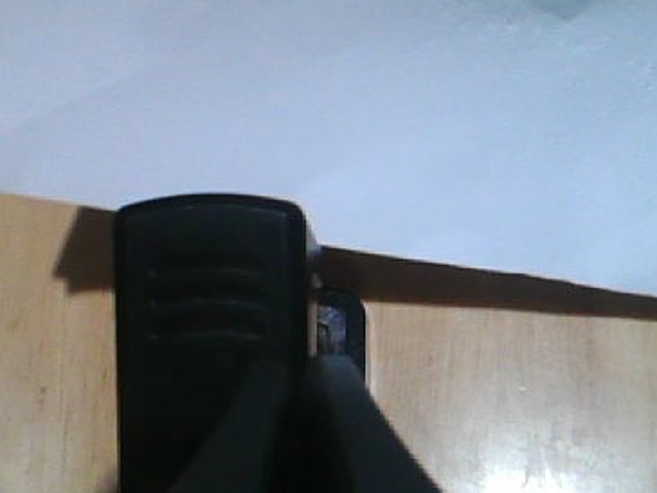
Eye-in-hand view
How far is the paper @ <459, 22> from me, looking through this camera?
It's roughly 0.248 m from the lens.
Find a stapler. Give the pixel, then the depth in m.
<207, 290>, 0.145 m
